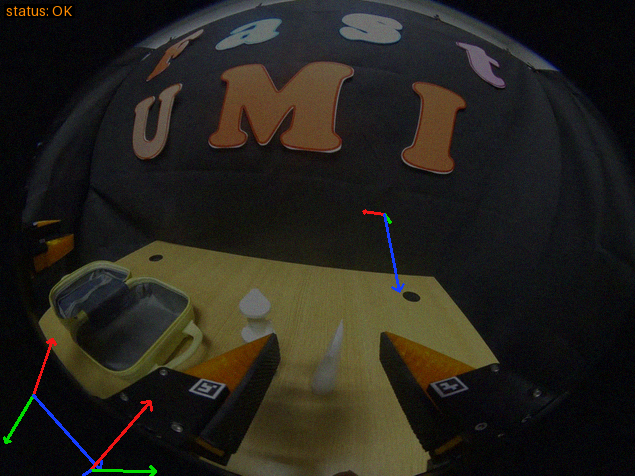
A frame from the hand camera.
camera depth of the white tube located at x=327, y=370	0.201 m.
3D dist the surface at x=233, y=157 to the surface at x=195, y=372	0.538 m.
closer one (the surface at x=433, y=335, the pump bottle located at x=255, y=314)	The pump bottle located at x=255, y=314.
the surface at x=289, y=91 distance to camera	0.389 m.
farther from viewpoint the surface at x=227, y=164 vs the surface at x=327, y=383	The surface at x=227, y=164.
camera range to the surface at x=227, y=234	0.609 m.
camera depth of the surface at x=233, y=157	0.482 m.
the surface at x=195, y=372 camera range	0.077 m.
